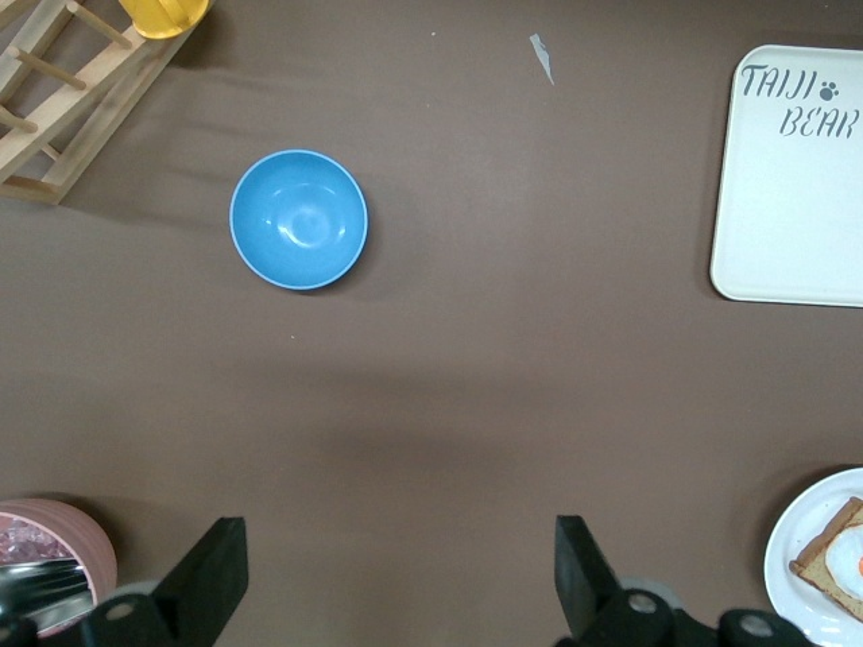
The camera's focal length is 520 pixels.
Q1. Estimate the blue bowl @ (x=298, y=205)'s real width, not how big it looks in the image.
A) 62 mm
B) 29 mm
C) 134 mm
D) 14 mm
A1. C)

